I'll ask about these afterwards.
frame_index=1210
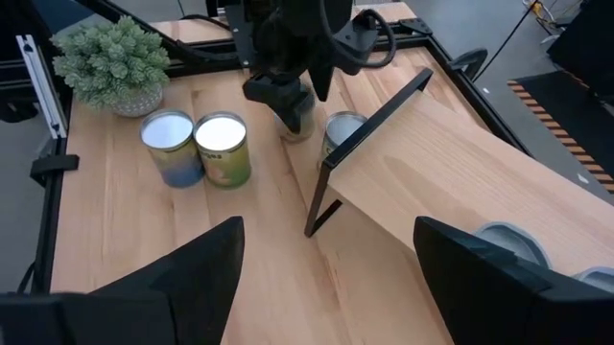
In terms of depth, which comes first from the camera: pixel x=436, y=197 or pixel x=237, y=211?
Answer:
pixel x=436, y=197
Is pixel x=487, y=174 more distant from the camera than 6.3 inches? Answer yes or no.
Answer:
Yes
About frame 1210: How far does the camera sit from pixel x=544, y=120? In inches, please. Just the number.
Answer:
72.9
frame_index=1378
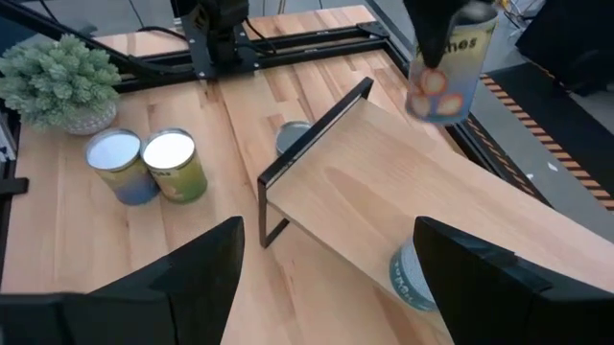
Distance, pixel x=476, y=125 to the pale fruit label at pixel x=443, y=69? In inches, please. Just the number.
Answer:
70.0
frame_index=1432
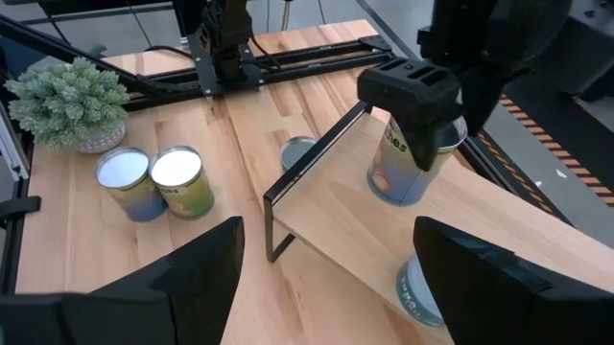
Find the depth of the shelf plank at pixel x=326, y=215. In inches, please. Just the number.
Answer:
12.8
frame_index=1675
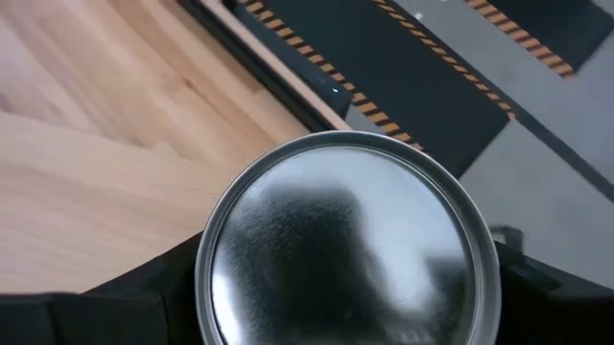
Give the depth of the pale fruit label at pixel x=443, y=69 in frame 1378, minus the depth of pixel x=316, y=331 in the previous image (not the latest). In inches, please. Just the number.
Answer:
-4.4
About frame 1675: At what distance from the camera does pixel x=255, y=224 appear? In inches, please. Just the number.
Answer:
2.9
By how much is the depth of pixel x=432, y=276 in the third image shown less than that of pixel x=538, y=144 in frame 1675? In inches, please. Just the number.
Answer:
50.2
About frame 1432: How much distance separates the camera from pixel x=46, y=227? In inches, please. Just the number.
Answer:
17.7
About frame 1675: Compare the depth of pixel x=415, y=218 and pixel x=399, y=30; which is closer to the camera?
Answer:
pixel x=415, y=218
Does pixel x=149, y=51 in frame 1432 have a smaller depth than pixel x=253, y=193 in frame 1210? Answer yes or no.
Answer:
No
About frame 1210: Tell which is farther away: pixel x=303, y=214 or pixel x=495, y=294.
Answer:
pixel x=303, y=214
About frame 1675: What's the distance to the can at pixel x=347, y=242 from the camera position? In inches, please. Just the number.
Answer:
2.8
